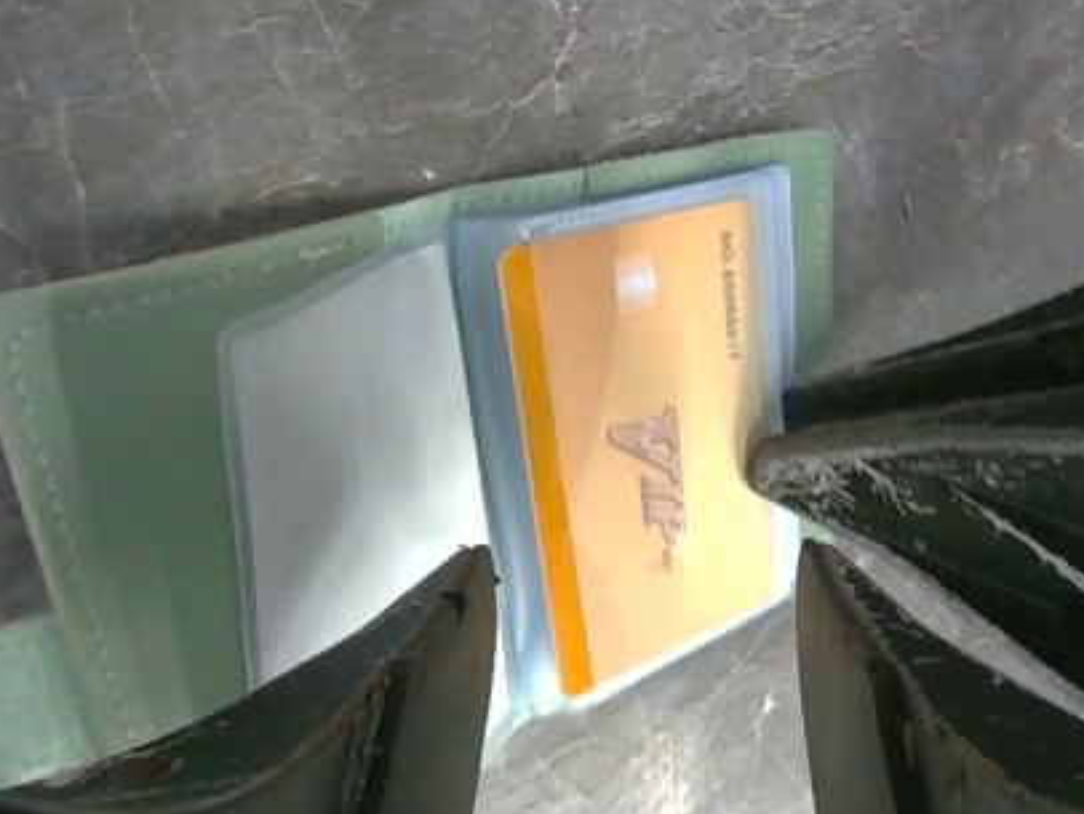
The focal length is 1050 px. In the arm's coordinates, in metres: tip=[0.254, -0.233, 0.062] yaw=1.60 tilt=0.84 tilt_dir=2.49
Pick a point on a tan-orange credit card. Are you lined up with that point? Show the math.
Tan-orange credit card: at (631, 318)
Spot straight below the gripper: (488, 496)
Error right in the image ~ 0.025 m
Error up in the image ~ 0.031 m
Image right, in the arm's axes = (cos(yaw), sin(yaw)) = (cos(1.60), sin(1.60)) = (-0.029, 1.000)
Image up, in the arm's axes = (-sin(yaw), cos(yaw)) = (-1.000, -0.029)
Move = error right * image right + error up * image up = 0.025 * (-0.029, 1.000) + 0.031 * (-1.000, -0.029) = (-0.032, 0.024) m
New position = tip + move = (0.254, -0.233) + (-0.032, 0.024) = (0.222, -0.209) m
Length of the move = sqrt((-0.032)**2 + 0.024**2) = 0.040 m
Lined up (within 0.02 m)? 0.040 >= 0.02, so no
